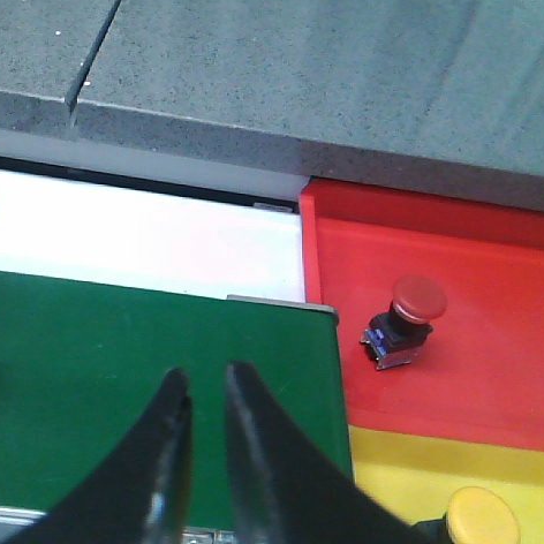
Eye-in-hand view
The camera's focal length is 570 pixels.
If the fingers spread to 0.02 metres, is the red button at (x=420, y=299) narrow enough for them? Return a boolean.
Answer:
false
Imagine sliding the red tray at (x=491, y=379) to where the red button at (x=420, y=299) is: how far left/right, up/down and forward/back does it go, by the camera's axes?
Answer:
0.075 metres left / 0.067 metres up / 0.051 metres back
